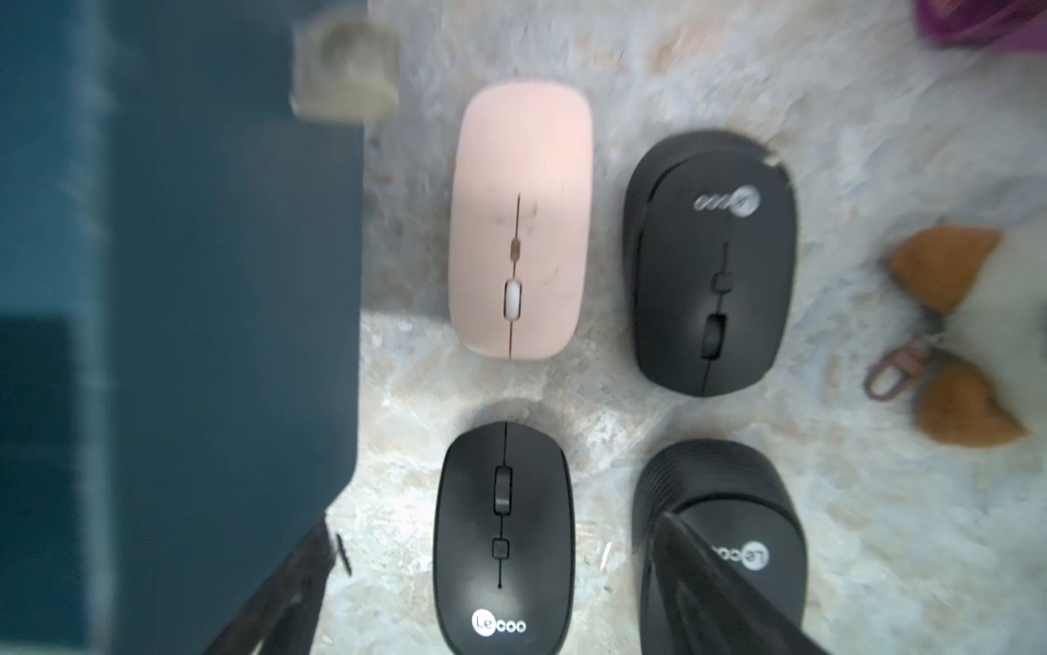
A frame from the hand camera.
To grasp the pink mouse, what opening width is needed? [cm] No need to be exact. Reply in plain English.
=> I'd put it at 6cm.
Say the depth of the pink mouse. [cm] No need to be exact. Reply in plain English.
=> I'd say 14cm.
